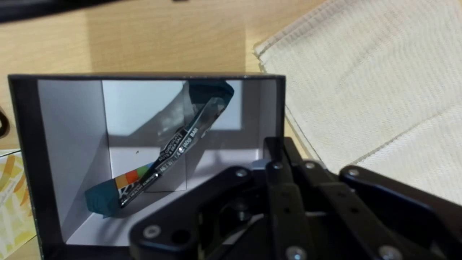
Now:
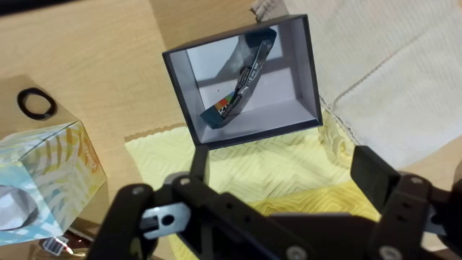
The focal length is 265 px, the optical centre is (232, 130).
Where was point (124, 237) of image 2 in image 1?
on the gripper
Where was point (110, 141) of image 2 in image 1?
hidden
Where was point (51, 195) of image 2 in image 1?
out of view
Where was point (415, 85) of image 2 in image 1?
[436, 166]
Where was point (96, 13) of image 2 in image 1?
[77, 31]
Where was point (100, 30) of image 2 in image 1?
[78, 50]
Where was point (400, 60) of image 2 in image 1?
[420, 135]
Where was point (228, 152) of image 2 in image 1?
hidden
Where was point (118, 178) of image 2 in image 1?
hidden
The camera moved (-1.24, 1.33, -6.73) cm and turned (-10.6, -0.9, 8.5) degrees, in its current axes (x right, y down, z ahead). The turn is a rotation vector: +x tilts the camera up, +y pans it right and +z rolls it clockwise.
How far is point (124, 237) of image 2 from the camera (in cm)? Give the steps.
Same point in image 1: it moves with the camera, so can't triangulate
Depth ≈ 8.3 cm
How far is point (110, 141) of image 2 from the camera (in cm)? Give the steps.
Same point in image 1: hidden, so can't triangulate
Depth ≈ 42.5 cm
